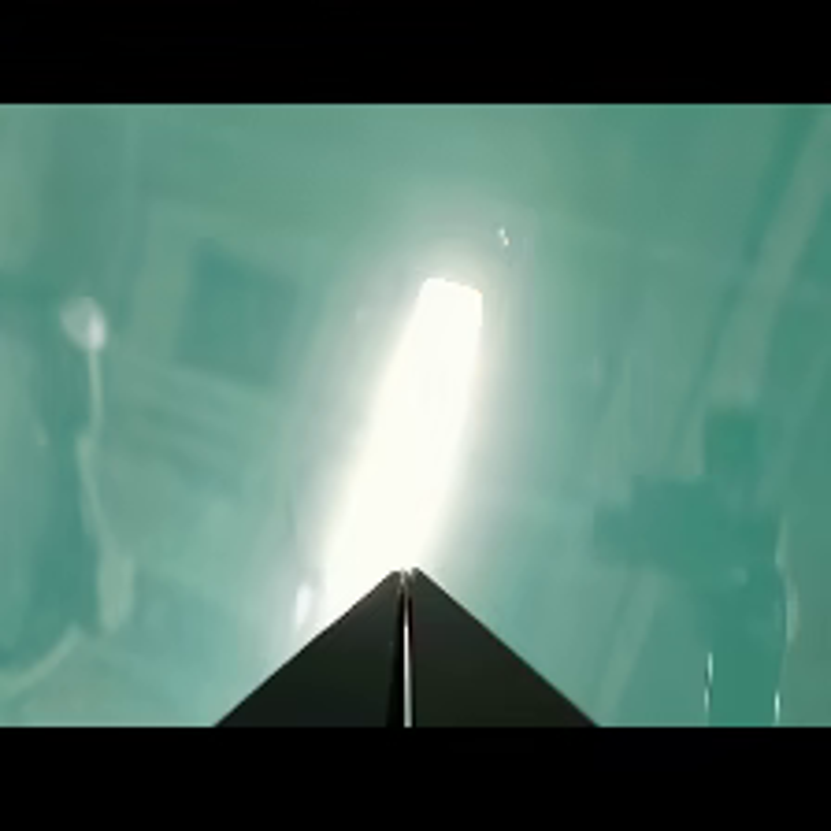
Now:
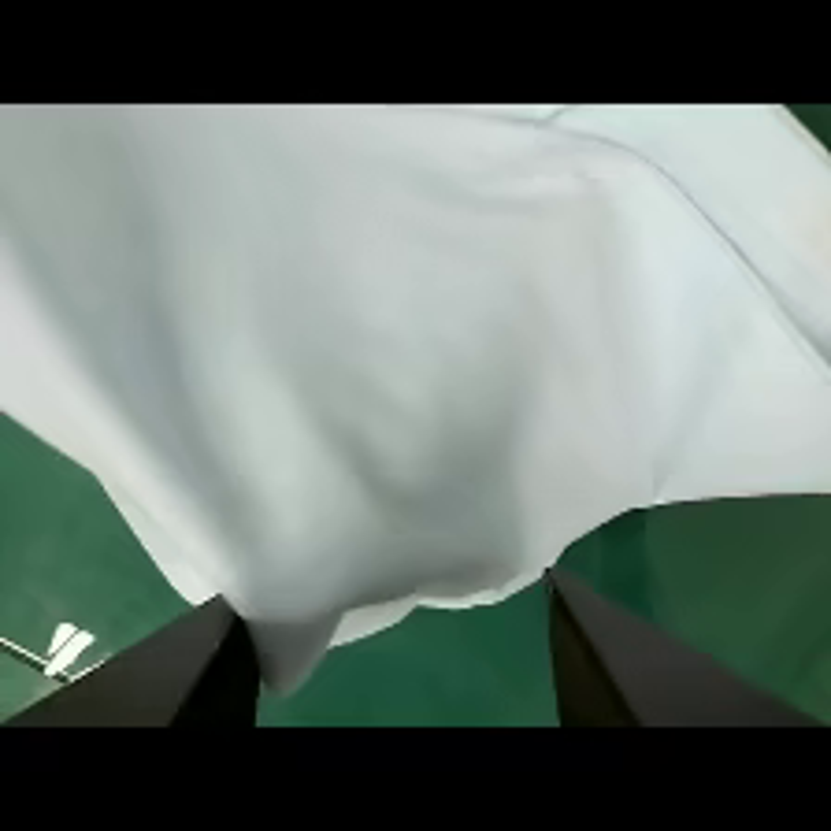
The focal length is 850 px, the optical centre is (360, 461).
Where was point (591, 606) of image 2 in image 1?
on the gripper
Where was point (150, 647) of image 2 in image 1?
on the gripper
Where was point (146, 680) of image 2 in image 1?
on the gripper
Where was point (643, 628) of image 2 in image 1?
on the gripper
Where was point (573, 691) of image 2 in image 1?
on the gripper
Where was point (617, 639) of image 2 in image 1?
on the gripper
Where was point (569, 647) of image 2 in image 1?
on the gripper
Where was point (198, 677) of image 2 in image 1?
on the gripper
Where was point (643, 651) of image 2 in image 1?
on the gripper
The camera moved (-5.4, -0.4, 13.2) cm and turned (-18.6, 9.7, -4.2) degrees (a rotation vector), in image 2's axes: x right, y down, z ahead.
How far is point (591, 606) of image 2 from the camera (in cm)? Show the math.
Match in image 1: it moves with the camera, so can't triangulate
Depth ≈ 14.3 cm
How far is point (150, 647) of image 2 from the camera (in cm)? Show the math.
Match in image 1: it moves with the camera, so can't triangulate
Depth ≈ 13.0 cm
